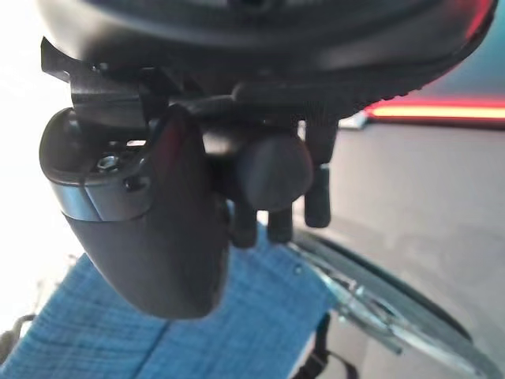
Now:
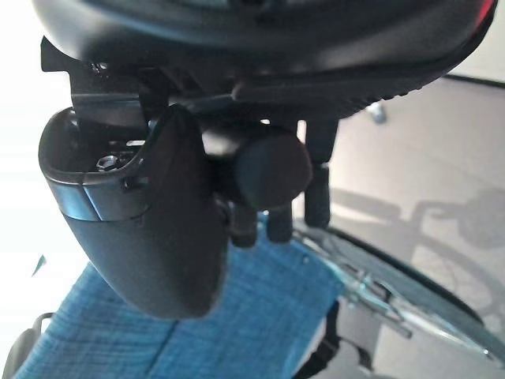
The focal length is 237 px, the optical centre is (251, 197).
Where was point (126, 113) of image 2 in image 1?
on the gripper
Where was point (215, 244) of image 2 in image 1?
on the gripper
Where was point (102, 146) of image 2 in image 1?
on the gripper
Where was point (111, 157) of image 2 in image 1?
on the gripper
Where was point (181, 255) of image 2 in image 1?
on the gripper
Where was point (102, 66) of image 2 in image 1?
on the gripper
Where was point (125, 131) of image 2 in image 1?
on the gripper
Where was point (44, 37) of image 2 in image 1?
on the gripper
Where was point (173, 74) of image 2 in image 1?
on the gripper
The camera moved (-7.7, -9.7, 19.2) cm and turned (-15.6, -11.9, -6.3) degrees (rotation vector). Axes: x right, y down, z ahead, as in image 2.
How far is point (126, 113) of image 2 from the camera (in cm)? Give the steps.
Match in image 1: it moves with the camera, so can't triangulate
Depth ≈ 6.0 cm
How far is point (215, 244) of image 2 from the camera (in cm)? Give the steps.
Match in image 1: it moves with the camera, so can't triangulate
Depth ≈ 8.7 cm
